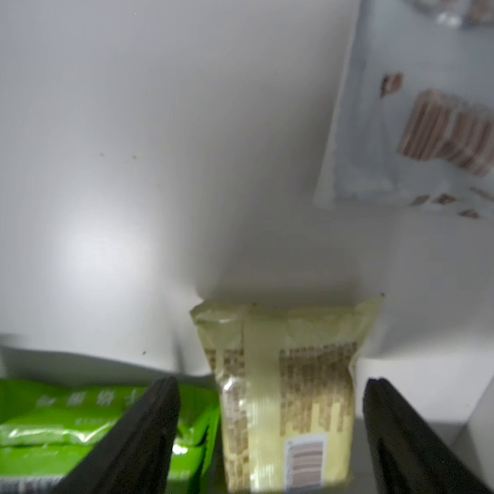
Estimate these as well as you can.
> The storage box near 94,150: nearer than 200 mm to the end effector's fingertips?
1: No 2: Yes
2
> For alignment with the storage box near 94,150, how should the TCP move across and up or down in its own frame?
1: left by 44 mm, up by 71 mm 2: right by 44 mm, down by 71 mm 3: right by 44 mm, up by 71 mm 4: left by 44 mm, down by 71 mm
1
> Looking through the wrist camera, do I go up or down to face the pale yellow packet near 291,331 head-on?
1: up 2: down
1
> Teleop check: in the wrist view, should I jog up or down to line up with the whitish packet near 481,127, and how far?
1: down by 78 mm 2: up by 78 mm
2
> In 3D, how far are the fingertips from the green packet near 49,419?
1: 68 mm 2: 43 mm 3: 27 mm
1
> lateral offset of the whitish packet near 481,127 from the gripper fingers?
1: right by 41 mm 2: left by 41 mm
1
